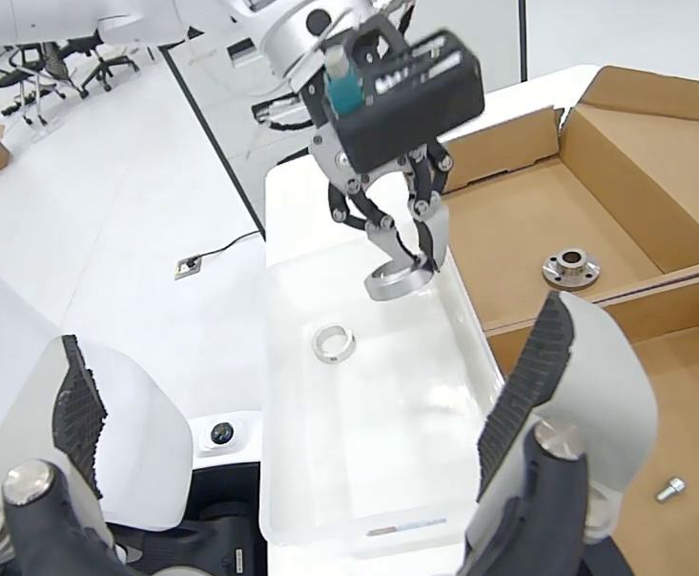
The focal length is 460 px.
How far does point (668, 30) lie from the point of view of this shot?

About 217.9 centimetres.

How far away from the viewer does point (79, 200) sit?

About 293.7 centimetres.

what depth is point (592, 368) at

About 7.8 centimetres.

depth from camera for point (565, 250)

About 50.5 centimetres.

